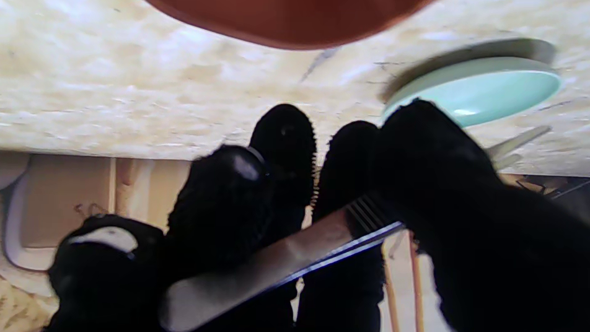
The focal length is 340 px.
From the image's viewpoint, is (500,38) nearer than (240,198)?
No

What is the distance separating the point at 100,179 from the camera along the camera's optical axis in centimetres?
35.8

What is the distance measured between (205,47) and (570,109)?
13.00 inches

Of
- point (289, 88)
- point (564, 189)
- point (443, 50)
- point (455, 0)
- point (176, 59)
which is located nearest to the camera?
point (455, 0)

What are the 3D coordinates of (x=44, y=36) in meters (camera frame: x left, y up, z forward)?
(0.127, 0.067, 0.155)

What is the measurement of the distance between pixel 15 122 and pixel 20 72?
100 mm

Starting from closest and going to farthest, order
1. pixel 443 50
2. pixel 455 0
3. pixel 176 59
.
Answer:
pixel 455 0 → pixel 176 59 → pixel 443 50

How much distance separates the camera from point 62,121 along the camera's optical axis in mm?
259

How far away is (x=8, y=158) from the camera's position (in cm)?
32.1

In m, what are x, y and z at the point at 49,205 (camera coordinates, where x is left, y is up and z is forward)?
(0.259, -0.042, 0.322)

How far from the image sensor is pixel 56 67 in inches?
7.17

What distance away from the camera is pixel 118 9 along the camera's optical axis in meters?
0.145

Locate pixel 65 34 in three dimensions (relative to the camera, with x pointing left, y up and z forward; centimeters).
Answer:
(11.6, 6.7, 15.6)

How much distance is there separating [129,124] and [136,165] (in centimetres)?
12.0

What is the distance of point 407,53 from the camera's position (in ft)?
0.700

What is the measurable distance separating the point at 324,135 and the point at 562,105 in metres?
0.199

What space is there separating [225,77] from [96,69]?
0.260ft

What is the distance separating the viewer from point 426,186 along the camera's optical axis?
73 millimetres

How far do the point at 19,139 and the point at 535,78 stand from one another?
41.0cm

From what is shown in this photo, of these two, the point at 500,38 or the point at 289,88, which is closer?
the point at 500,38

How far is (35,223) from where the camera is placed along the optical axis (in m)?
0.308

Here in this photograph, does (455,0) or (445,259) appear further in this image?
(455,0)

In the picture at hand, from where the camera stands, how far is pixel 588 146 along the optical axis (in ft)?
1.606
